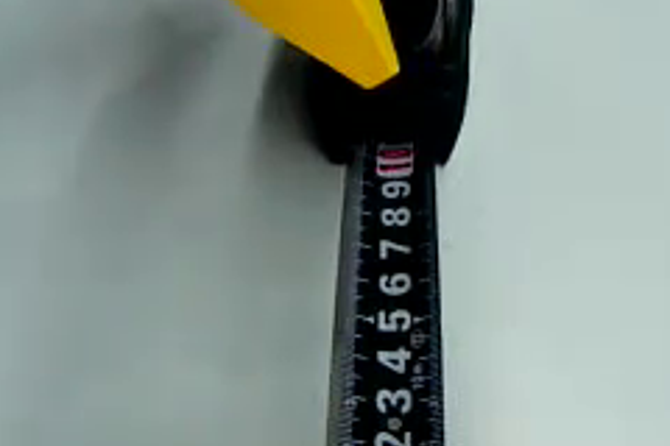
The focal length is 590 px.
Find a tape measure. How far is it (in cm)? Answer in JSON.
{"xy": [386, 425], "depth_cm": 12.0}
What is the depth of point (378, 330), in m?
0.134
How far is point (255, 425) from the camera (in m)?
0.137
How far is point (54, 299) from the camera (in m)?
0.157
